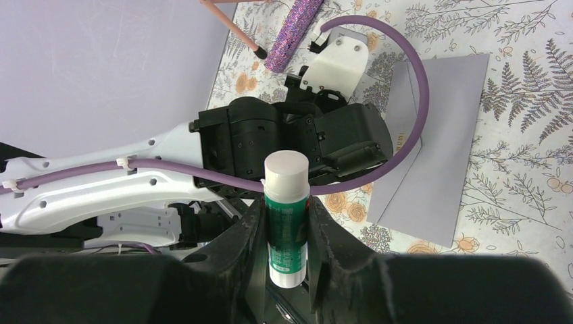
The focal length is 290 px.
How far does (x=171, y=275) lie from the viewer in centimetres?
3.9

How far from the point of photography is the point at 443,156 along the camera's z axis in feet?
1.12

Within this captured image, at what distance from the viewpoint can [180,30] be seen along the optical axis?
0.73 meters

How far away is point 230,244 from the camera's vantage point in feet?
0.27

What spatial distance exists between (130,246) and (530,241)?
1.856 feet

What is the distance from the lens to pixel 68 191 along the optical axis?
0.778 feet

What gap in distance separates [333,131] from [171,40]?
651 millimetres

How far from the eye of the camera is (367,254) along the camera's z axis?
75mm

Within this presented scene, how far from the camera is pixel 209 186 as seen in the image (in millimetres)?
233

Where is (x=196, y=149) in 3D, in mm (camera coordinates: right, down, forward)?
(-74, -13, 233)

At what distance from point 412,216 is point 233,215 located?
14.87 inches

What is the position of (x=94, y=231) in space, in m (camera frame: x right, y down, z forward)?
(-0.224, 0.077, 0.333)

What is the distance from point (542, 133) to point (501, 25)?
0.413ft

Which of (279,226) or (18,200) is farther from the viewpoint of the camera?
(18,200)

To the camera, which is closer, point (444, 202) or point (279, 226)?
point (279, 226)

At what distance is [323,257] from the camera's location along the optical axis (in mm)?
80

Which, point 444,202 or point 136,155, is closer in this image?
point 136,155

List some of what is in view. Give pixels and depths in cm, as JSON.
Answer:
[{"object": "glue stick", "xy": [286, 182], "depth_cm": 11.4}]
